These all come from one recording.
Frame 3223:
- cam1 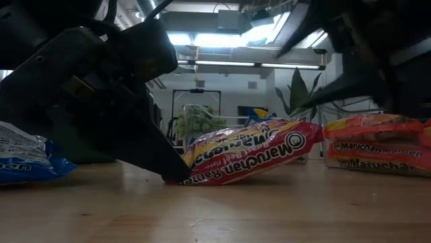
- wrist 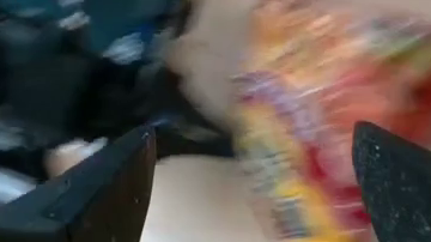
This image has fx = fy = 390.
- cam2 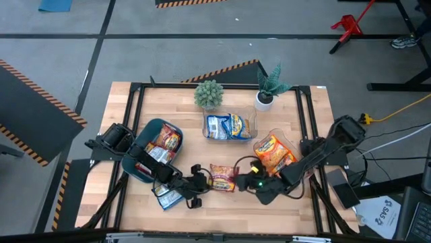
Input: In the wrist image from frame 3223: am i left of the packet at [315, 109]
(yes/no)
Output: yes
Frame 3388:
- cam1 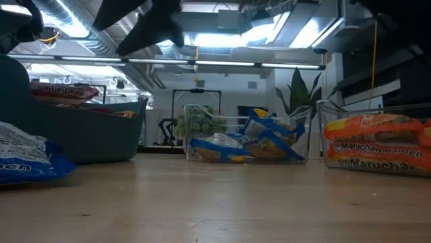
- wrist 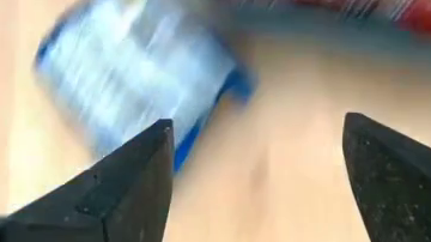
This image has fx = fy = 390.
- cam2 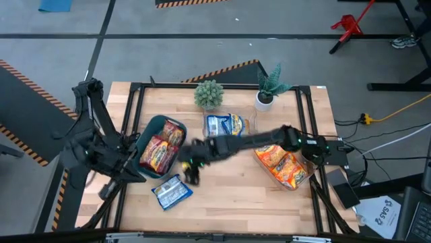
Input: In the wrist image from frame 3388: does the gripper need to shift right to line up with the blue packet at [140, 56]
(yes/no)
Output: no
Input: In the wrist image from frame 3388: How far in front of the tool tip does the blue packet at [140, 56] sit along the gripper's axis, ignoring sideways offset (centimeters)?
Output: 17.4
